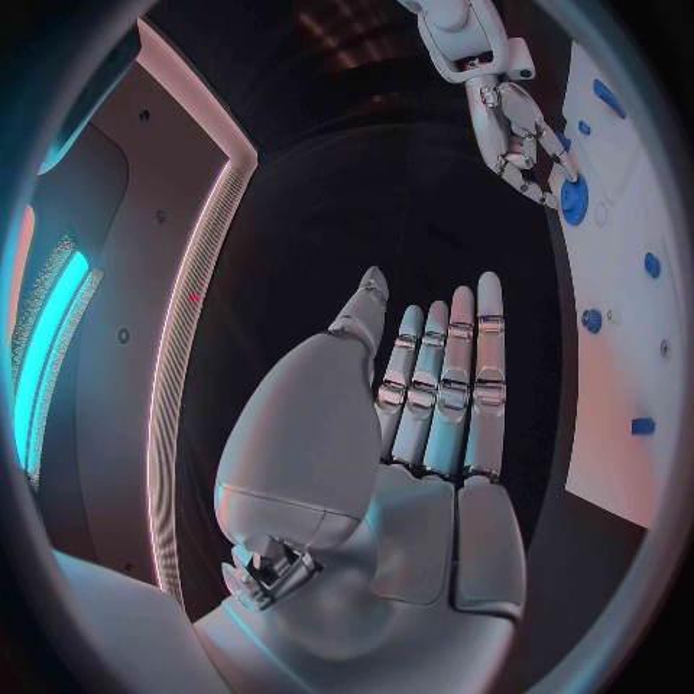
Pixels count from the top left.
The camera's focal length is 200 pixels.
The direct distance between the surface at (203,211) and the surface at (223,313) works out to 0.716 metres.
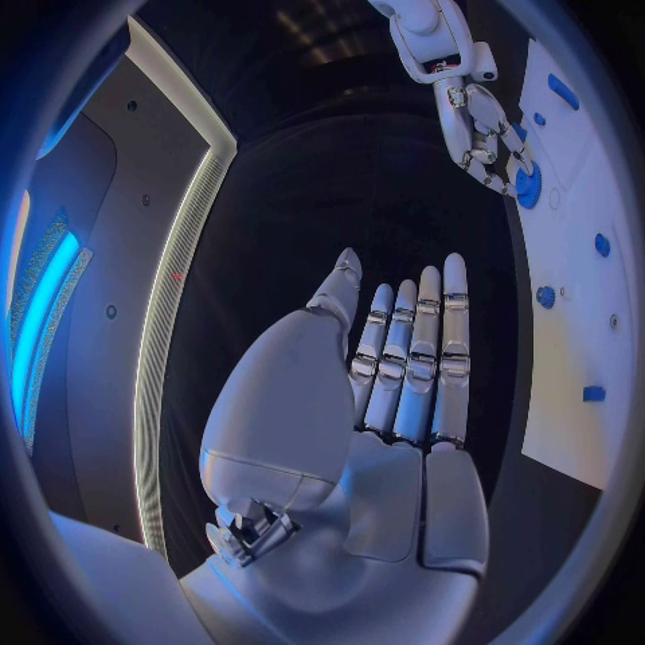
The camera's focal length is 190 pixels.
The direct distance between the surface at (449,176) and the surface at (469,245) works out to 0.197 metres.
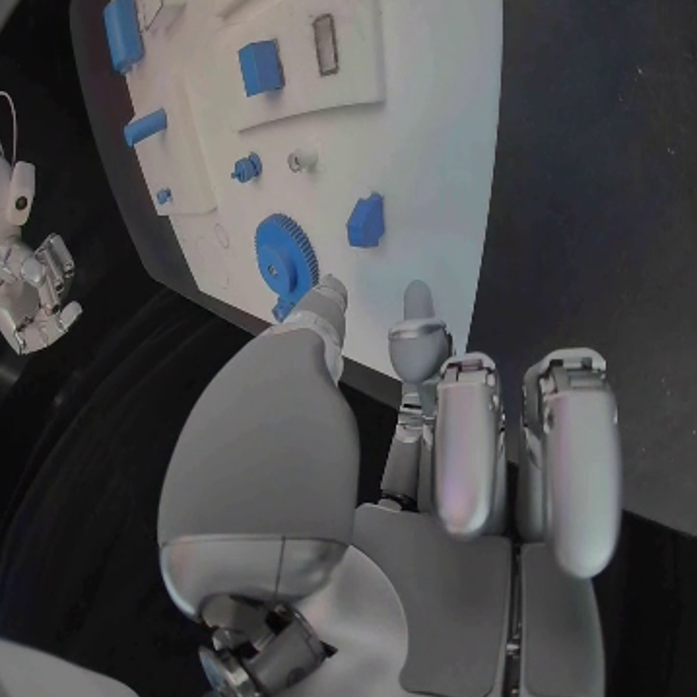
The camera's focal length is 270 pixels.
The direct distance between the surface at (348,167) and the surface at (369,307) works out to 0.084 metres.
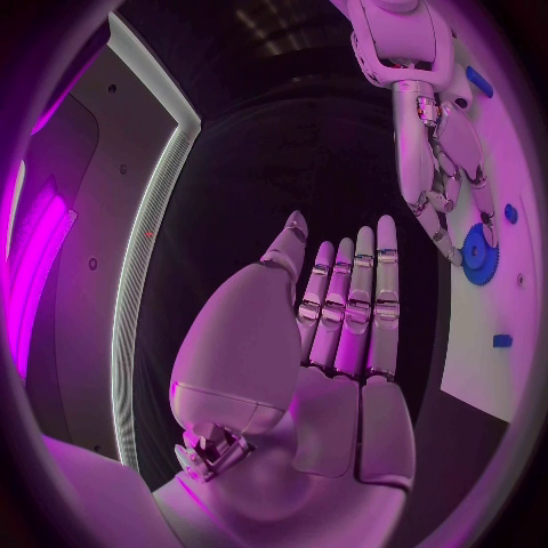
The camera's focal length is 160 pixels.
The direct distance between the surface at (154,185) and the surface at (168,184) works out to 0.125 metres.
